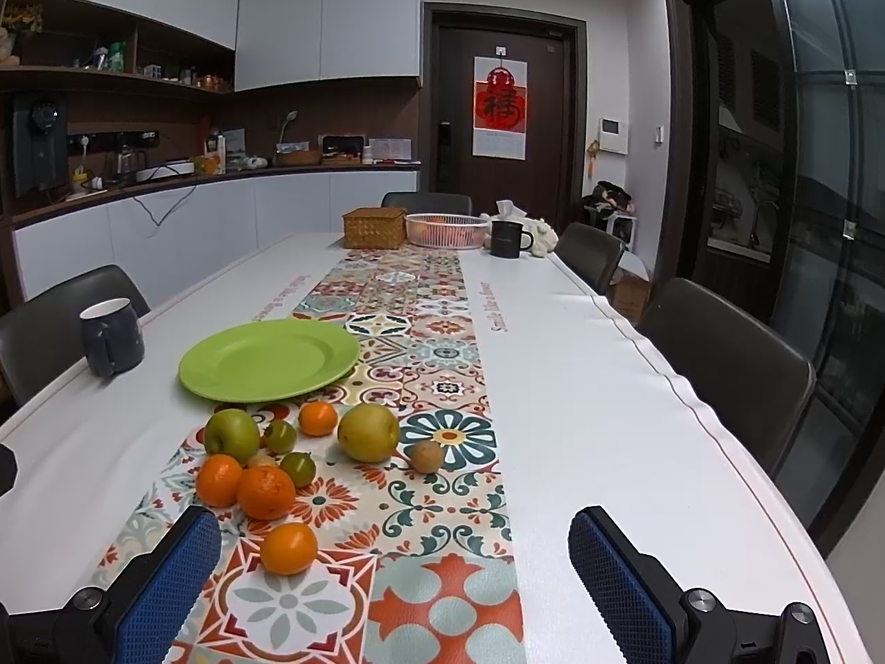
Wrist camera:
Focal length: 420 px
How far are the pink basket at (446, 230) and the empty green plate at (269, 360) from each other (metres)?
0.81 metres

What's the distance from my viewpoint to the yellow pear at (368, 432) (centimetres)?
33 centimetres

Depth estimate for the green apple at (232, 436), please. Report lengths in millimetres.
314 millimetres

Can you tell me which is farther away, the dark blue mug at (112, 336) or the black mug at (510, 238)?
The black mug

